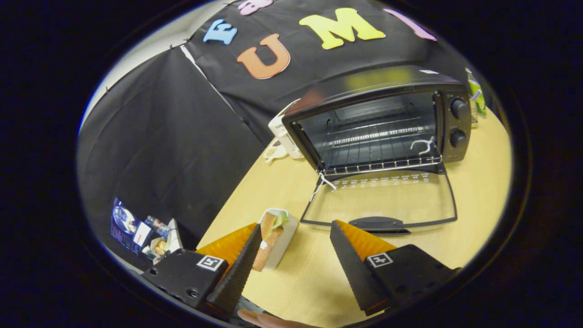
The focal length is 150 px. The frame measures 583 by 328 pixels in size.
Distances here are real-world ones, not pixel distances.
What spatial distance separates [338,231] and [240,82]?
98.6 cm

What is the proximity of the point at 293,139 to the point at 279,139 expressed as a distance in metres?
0.15

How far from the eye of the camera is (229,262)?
7.0 cm

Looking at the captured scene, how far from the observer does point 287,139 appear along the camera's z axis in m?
0.40

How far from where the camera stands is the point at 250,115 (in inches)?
34.77

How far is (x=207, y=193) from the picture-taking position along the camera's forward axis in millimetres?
866

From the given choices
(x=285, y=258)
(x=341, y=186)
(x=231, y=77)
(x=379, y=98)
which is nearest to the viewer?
(x=379, y=98)

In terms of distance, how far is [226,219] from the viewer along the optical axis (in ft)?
1.38

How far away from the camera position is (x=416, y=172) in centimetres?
22.8

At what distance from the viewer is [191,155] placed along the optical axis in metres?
0.80

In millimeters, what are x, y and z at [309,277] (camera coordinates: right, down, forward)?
(23, 200, 179)

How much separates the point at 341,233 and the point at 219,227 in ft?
1.43

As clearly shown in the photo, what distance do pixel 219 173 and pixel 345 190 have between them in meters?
0.86

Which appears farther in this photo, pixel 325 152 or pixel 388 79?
pixel 325 152

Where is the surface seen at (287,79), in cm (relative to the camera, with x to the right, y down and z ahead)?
(-3.7, -53.1, 63.3)

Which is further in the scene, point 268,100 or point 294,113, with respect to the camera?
point 268,100

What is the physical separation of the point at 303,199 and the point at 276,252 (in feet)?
0.51

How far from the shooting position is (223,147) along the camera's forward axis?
0.91m

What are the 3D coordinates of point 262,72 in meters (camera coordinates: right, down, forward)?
(-0.179, -0.618, 0.646)

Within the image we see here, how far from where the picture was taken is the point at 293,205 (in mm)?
338

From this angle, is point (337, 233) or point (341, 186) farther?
point (341, 186)

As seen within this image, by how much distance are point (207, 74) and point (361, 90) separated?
114.7 cm

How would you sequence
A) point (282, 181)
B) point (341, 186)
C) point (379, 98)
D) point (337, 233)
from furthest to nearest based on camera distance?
point (282, 181) > point (341, 186) > point (379, 98) > point (337, 233)
